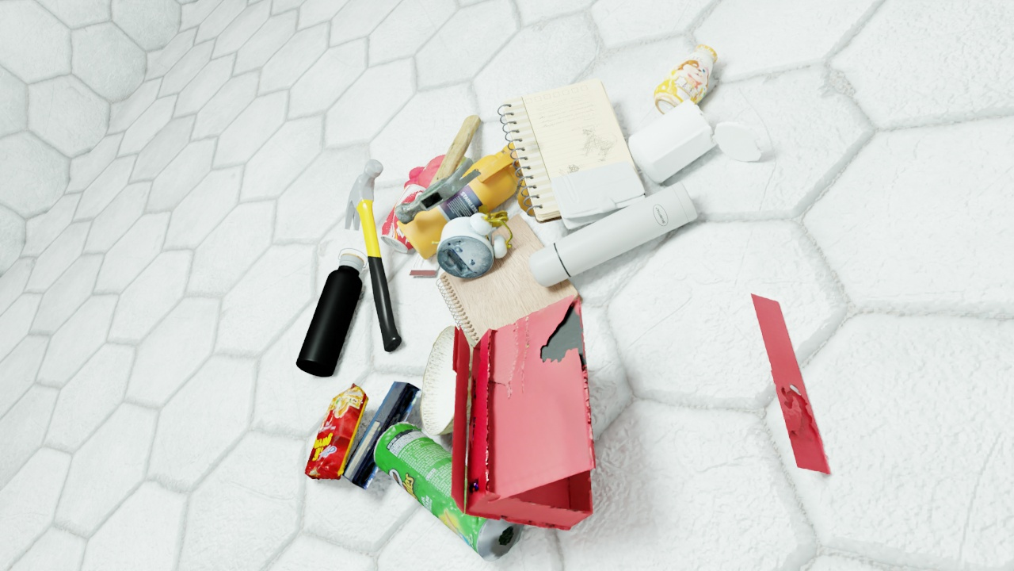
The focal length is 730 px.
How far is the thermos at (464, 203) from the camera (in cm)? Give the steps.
Edge pixels: (407, 239), (513, 159)
Real size across the line of sight ≈ 21.0 cm
Size in pixels = √((513 - 407)² + (239 - 159)²) = 133 px
Depth = focal length · real size / size in pixels = 730 · 21.0 / 133 = 115.3 cm
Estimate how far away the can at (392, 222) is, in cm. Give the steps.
Edge pixels: (410, 183), (398, 252)
Real size across the line of sight ≈ 11.8 cm
Size in pixels = √((410 - 398)² + (252 - 183)²) = 70 px
Depth = focal length · real size / size in pixels = 730 · 11.8 / 70 = 123.1 cm
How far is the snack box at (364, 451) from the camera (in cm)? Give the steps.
Edge pixels: (415, 385), (355, 485)
Real size across the line of sight ≈ 15.9 cm
Size in pixels = √((415 - 355)² + (485 - 385)²) = 117 px
Depth = focal length · real size / size in pixels = 730 · 15.9 / 117 = 99.2 cm
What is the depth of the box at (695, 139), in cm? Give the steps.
Edge pixels: (633, 161), (756, 133)
Real size across the line of sight ≈ 16.6 cm
Size in pixels = √((756 - 633)² + (161 - 133)²) = 126 px
Depth = focal length · real size / size in pixels = 730 · 16.6 / 126 = 96.2 cm
